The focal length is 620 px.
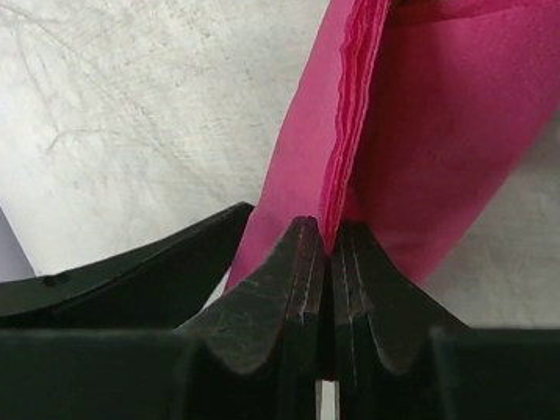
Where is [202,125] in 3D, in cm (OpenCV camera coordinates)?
(-3.4, -3.8, 27.3)

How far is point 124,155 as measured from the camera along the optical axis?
360 millimetres

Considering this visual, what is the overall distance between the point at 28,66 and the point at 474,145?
0.351m

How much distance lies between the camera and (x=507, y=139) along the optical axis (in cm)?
14.0

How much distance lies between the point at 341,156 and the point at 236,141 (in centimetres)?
13.1

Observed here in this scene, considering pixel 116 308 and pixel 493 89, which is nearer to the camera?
pixel 493 89

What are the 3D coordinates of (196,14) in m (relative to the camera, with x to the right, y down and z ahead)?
(-0.032, -0.076, 0.236)

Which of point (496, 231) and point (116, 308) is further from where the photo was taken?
point (116, 308)

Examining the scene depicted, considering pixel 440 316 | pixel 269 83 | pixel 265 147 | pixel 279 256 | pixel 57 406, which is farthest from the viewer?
pixel 265 147

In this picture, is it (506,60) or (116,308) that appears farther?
(116,308)

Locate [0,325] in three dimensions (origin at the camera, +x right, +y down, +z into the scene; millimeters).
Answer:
(-86, 35, 202)

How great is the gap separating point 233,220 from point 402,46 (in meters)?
0.132

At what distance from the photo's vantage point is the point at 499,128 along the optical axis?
0.138 meters

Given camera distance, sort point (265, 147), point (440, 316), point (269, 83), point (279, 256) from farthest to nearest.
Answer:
point (265, 147) > point (269, 83) > point (279, 256) > point (440, 316)

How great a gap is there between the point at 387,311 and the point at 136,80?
24.4 centimetres

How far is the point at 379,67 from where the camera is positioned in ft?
0.461

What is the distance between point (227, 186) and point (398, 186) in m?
0.136

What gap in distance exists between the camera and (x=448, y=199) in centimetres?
15.9

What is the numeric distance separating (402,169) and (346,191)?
2.2 centimetres

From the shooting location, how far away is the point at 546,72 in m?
0.124

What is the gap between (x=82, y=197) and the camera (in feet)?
1.500

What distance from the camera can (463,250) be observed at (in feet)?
0.616

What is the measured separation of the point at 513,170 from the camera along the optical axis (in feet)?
0.519
